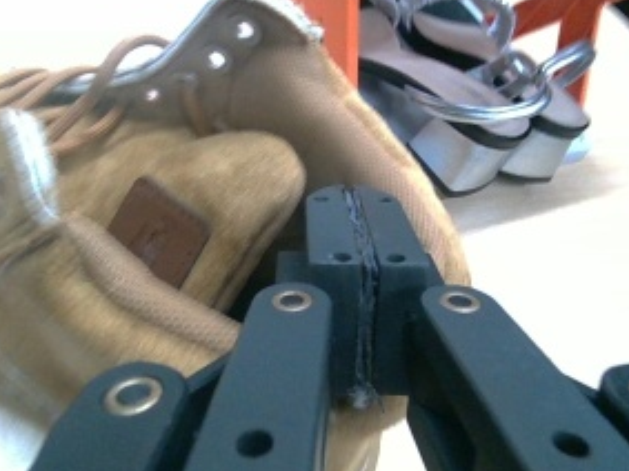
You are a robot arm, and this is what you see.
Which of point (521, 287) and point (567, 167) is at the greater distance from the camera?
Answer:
point (567, 167)
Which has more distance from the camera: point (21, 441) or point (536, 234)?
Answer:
point (536, 234)
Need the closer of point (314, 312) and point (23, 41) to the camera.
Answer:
point (314, 312)
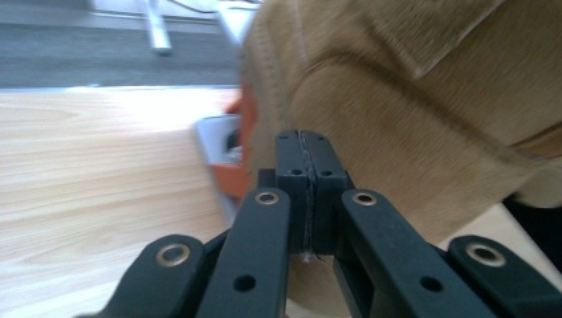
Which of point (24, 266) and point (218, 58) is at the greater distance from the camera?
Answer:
point (218, 58)
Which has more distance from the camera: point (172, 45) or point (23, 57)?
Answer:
point (172, 45)
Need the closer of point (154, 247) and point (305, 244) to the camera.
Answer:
point (154, 247)
